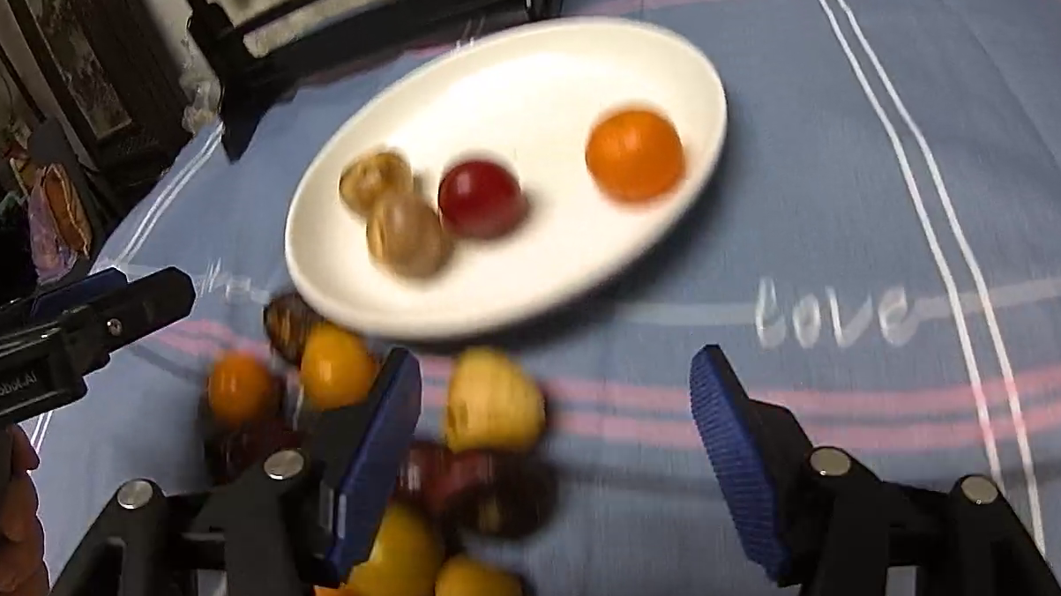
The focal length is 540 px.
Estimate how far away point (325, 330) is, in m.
0.225
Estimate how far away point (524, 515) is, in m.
0.158
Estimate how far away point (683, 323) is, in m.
0.209
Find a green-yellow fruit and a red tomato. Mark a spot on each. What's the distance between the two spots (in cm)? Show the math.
Green-yellow fruit: at (474, 592), depth ≈ 13.9 cm
Red tomato: at (479, 195), depth ≈ 25.0 cm
Offset in the image plane ≈ 12.9 cm
Depth offset = 25.0 − 13.9 = 11.1 cm
Total distance = √(offset in the image plane² + depth offset²) = √(12.9² + 11.1²) = 17.0 cm
